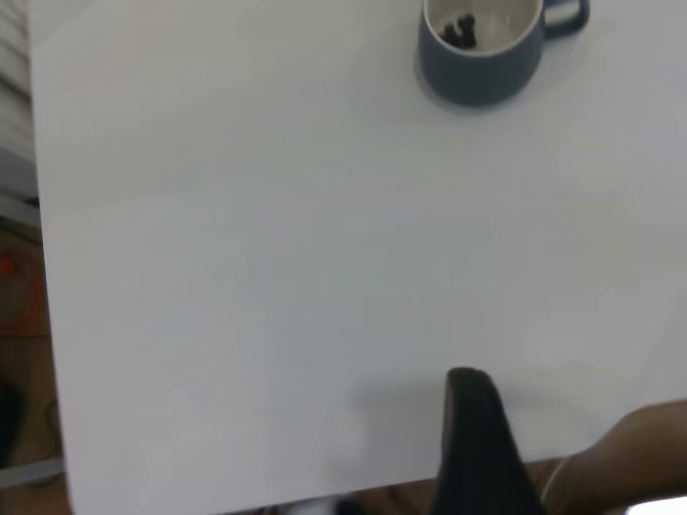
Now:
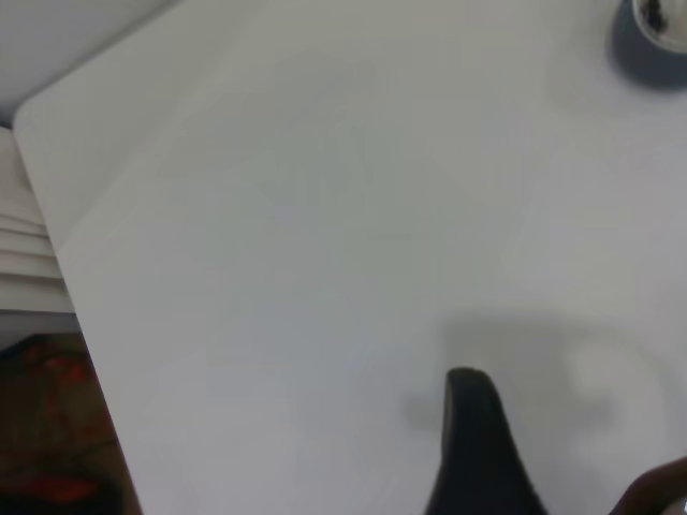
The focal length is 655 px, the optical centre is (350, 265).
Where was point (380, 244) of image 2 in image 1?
[402, 115]
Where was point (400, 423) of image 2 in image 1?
[375, 311]
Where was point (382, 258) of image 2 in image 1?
[401, 130]
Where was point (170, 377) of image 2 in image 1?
[125, 209]
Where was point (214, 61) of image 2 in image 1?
out of view
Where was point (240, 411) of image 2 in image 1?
[197, 262]
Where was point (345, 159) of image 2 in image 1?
[386, 17]
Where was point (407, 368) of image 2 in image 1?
[397, 254]
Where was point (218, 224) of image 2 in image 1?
[226, 56]
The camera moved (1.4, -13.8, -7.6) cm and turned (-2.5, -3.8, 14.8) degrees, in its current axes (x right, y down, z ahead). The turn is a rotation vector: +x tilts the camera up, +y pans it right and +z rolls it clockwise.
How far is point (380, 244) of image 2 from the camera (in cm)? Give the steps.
Match in image 1: (402, 115)
Lens distortion: small
Corrected for the turn = (402, 115) rotated by (2.5, 3.8, -14.8) degrees = (402, 70)
Disparity in y = 70 − 244 = -174 px
Pixels from centre = 70 − 265 = -195 px
Depth = (focal length × move down − pixels from centre × move ahead) / disparity = (655 × (-13.8) − (-195) × (-7.6)) / (-174) = (-9039 − 1482) / (-174) = -10521 / (-174) = 60.5 cm
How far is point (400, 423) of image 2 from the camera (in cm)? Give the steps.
Match in image 1: (375, 311)
Lens distortion: small
Corrected for the turn = (375, 311) rotated by (2.5, 3.8, -14.8) degrees = (425, 269)
Disparity in y = 269 − 423 = -154 px
Pixels from centre = 269 − 265 = 4 px
Depth = (focal length × move down − pixels from centre × move ahead) / disparity = (655 × (-13.8) − 4 × (-7.6)) / (-154) = (-9039 − (-30.4)) / (-154) = -9008.6 / (-154) = 58.5 cm
